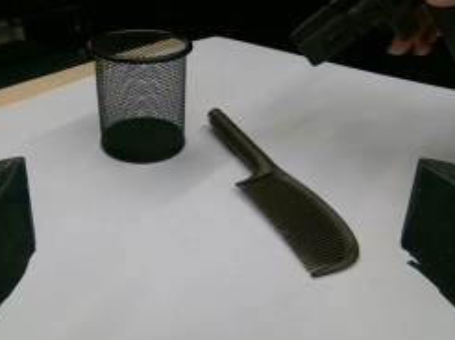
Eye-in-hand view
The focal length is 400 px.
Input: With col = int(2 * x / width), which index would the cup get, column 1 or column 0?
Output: column 0
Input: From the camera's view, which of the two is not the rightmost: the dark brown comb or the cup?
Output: the cup
